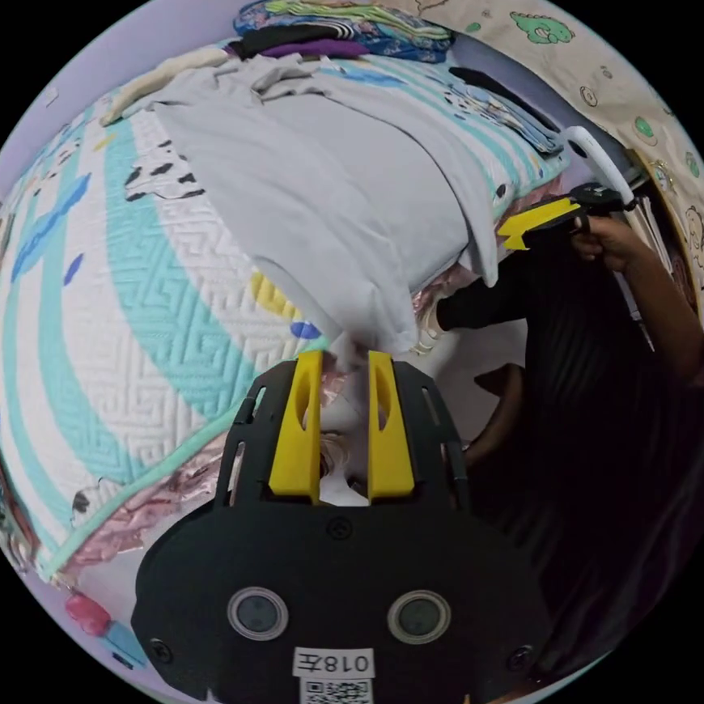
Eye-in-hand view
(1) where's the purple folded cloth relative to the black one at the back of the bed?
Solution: The purple folded cloth is right next to the black one, partly under it.
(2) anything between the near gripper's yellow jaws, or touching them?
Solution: The end of a light gray piece of clothing is right at the tips of the yellow jaws, but it's not clear whether they're gripping it.
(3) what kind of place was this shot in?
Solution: a bedroom, at the bedside
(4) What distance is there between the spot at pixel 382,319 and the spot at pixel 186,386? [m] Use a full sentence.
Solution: The segment joining the spot at pixel 382,319 and the spot at pixel 186,386 has a length of 0.193 m.
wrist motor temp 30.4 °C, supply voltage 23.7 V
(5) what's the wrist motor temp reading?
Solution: The wrist motor temp reads 30.4 °C.
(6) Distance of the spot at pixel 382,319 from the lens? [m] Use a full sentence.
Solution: The spot at pixel 382,319 sits 0.228 m from the camera.
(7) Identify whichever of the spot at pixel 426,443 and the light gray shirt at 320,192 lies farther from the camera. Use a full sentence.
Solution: Of the spot at pixel 426,443 and the light gray shirt at 320,192, the camera is farther from the light gray shirt at 320,192.
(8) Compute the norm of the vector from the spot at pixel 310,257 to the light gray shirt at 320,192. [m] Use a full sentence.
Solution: The actual distance between the spot at pixel 310,257 and the light gray shirt at 320,192 is close to 0.072 m.
